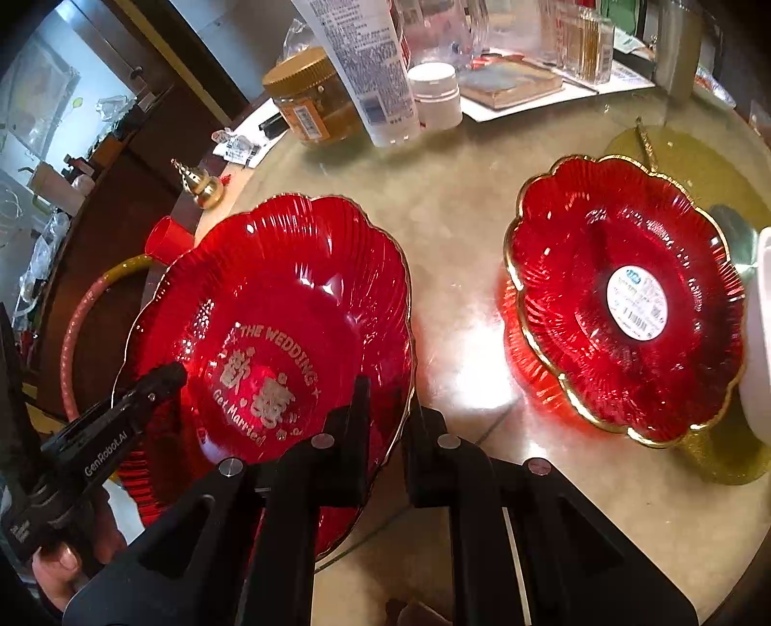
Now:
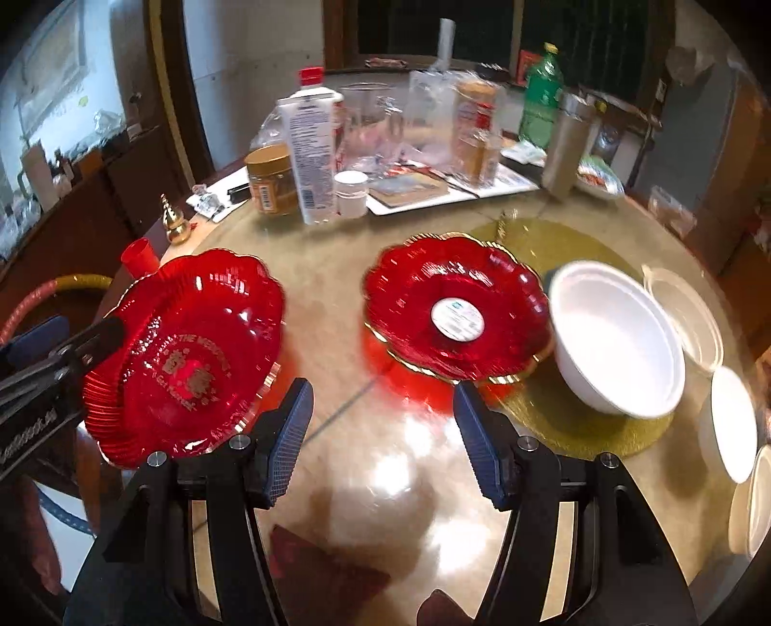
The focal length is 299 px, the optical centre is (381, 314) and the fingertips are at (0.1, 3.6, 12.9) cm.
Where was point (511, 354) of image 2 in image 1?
[701, 362]
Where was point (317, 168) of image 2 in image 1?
[377, 64]
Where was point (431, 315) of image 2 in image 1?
[604, 294]
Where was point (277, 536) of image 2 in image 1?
[393, 607]
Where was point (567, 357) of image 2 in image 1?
[766, 378]
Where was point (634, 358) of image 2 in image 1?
out of view
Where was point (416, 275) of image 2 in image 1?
[573, 221]
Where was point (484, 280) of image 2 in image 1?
[660, 233]
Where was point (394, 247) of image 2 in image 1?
[540, 176]
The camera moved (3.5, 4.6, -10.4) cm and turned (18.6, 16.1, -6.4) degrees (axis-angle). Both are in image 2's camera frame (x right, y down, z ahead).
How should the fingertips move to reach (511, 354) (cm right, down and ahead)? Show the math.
Match in image 1: (701, 362)
Lens distortion: too large to triangulate
Estimated depth ≈ 21.9 cm
Right of the camera ≈ 10.3 cm
Down from the camera ≈ 3.2 cm
Offset = (right, down, depth) − fingertips = (10.3, 3.2, 21.9) − (0.1, 3.6, 12.9) = (10.2, -0.4, 9.0) cm
Would closing now pinch that exact spot? no
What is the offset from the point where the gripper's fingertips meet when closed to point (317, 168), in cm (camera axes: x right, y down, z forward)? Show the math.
Match in image 1: (377, 64)
Lens distortion: too large to triangulate
Estimated depth ≈ 29.1 cm
Right of the camera ≈ -6.9 cm
Down from the camera ≈ -15.9 cm
Offset = (right, down, depth) − fingertips = (-6.9, -15.9, 29.1) − (0.1, 3.6, 12.9) = (-7.0, -19.5, 16.2) cm
Would closing now pinch that exact spot? no
